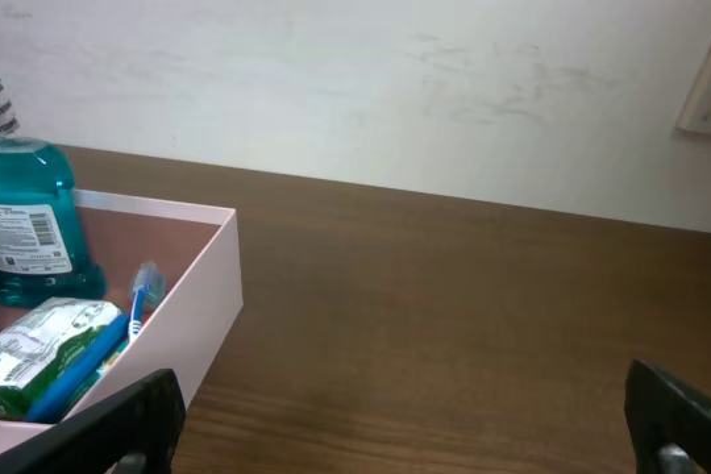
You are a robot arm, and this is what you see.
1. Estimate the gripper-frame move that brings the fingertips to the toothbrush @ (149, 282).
181 mm left, 94 mm down and 204 mm forward
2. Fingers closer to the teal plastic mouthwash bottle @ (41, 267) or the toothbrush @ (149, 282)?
toothbrush
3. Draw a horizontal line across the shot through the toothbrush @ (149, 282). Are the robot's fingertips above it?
no
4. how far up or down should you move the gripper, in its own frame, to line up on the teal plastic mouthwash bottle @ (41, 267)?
80 mm down
